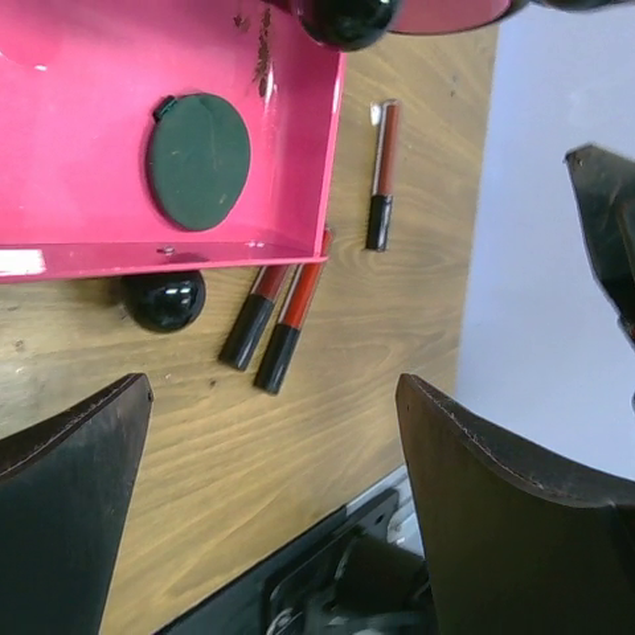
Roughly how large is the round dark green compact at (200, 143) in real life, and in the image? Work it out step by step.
Actual span ≈ 5.2 cm
Edge pixels: (187, 229), (208, 94)
Apparent span = √((208 − 187)² + (229 − 94)²) = 137 px
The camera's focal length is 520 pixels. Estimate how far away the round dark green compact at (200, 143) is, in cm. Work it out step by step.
Depth = focal length × actual span / apparent span = 520 × 5.2 / 137 = 19.7 cm
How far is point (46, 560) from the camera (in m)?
0.09
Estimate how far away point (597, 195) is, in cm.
25.3
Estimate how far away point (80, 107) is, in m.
0.17
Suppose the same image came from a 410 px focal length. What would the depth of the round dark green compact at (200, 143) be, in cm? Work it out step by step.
Depth = focal length × actual span / apparent span = 410 × 5.2 / 137 = 15.6 cm
